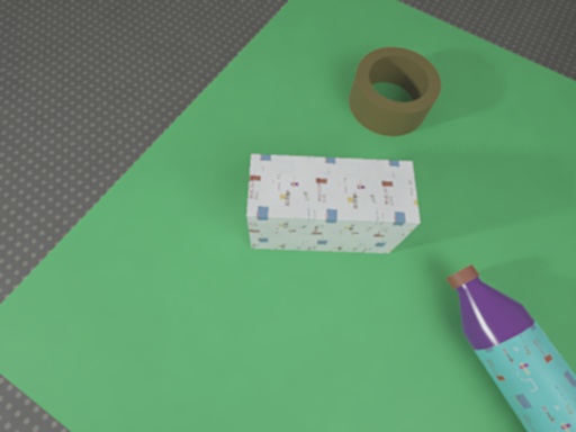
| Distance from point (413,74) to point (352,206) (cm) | 25.9 centimetres |
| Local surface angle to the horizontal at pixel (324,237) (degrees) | 90 deg |
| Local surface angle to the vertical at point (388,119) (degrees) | 0 deg |
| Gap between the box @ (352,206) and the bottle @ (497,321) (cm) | 6.0 centimetres |
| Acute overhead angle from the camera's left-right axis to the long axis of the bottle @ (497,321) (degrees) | 63 deg |
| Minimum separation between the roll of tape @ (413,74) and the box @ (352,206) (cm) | 9.8 centimetres |
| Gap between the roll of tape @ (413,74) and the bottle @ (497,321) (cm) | 18.8 centimetres |
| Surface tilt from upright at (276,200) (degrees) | 90 deg |
